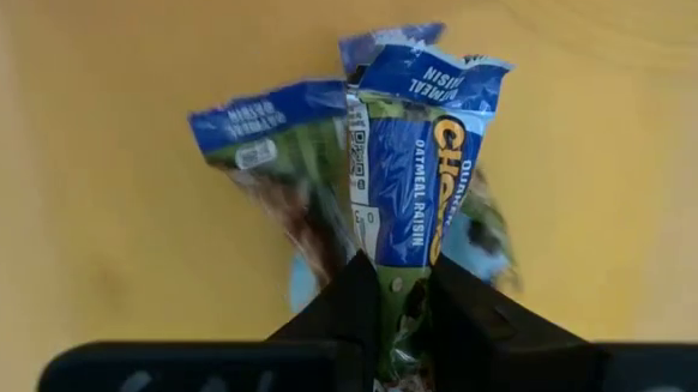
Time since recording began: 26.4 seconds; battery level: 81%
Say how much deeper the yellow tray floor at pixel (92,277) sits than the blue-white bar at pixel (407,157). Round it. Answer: The difference in camera distance, the yellow tray floor at pixel (92,277) minus the blue-white bar at pixel (407,157), is 4 cm.
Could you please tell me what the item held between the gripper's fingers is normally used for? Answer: Eating as a snack
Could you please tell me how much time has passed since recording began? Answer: 26.4 seconds have passed since recording began.
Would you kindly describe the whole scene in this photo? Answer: A black gripper is holding a wrapped Oatmeal Raisin bar in a shiny blue and green wrapper. Behind it, more items in similar packaging appear out of focus. The background is a plain yellow surface.
